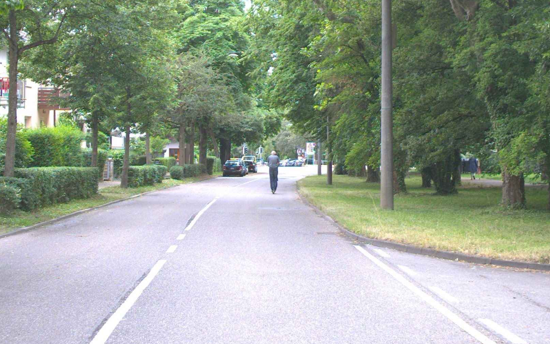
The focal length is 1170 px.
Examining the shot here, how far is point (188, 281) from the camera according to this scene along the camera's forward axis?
1457cm

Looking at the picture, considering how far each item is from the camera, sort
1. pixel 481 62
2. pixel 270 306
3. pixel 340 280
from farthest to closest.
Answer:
pixel 481 62
pixel 340 280
pixel 270 306

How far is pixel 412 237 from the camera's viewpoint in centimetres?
2032

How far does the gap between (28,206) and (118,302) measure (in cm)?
1601

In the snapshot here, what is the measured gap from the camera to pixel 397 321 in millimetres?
11103

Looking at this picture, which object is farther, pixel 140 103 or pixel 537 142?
pixel 140 103

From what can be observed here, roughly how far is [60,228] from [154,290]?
12.1 meters

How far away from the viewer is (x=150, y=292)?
43.4 feet

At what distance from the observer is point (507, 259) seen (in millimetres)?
17461

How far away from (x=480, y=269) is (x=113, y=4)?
566 inches

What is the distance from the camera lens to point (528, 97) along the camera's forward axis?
29090 millimetres

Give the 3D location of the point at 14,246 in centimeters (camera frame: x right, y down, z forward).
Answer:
(-444, 127, 1985)

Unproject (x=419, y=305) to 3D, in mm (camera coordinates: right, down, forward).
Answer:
(1535, 1403, 12426)

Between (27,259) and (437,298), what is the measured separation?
6933mm

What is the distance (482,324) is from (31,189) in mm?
16708

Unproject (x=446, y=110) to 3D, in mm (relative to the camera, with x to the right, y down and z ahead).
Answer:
(5078, -1803, 34720)

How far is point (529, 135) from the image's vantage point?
28.1 meters

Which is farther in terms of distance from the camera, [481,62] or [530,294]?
[481,62]

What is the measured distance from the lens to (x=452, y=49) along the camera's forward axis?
111 ft

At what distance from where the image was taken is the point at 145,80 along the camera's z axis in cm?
4159

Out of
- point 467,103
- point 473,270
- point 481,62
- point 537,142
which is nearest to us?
point 473,270

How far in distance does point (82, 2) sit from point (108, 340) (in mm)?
16774

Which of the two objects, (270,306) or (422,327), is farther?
(270,306)
